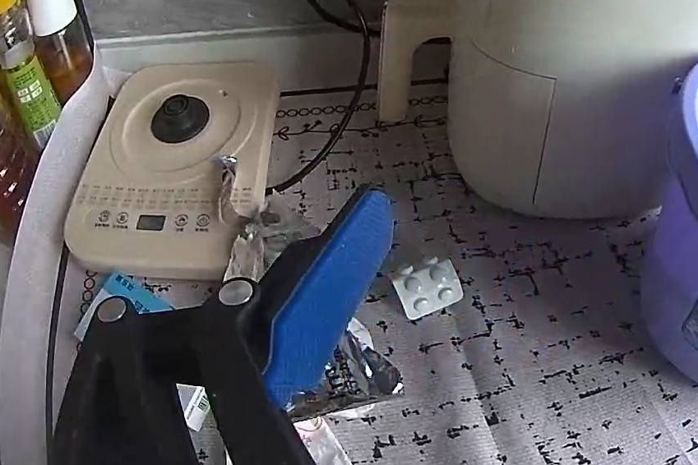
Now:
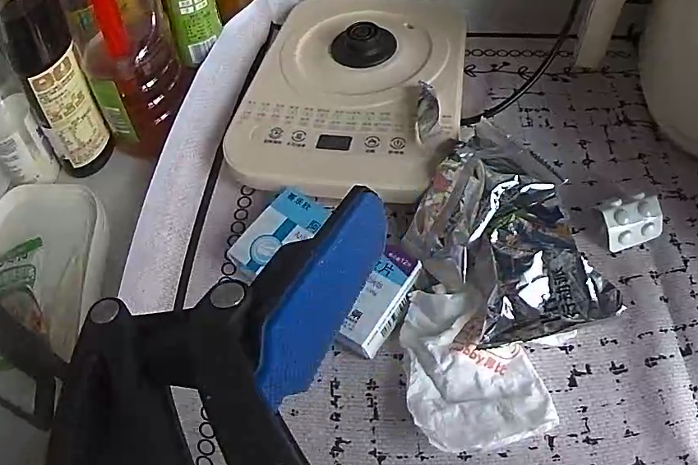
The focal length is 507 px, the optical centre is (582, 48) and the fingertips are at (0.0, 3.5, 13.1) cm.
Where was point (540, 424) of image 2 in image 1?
out of view
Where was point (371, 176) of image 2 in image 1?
[180, 255]
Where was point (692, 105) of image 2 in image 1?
[485, 159]
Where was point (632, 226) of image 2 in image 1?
[427, 293]
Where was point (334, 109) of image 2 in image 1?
[151, 188]
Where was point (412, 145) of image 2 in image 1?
[215, 221]
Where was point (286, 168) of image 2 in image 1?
[113, 250]
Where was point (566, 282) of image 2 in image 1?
[344, 359]
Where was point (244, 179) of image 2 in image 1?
[82, 262]
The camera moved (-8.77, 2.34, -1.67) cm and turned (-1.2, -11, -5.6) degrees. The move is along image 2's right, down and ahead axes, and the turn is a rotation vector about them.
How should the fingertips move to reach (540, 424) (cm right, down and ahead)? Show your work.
Same point in image 1: out of view, so can't triangulate
Estimated depth ≈ 19.8 cm
Right of the camera ≈ -2.1 cm
Down from the camera ≈ 18.5 cm
Offset = (right, down, depth) − fingertips = (-2.1, 18.5, 19.8) − (0.0, 3.5, 13.1) = (-2.1, 15.0, 6.7) cm
If I closed now, would that point be between the fingertips? no
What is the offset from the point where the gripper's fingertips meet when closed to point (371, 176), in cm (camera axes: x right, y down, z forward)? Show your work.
Same point in image 1: (180, 255)
Lens distortion: too large to triangulate
Estimated depth ≈ 29.2 cm
Right of the camera ≈ -13.3 cm
Down from the camera ≈ 8.1 cm
Offset = (right, down, depth) − fingertips = (-13.3, 8.1, 29.2) − (0.0, 3.5, 13.1) = (-13.3, 4.6, 16.1) cm
If I closed now, would that point be between the fingertips? no
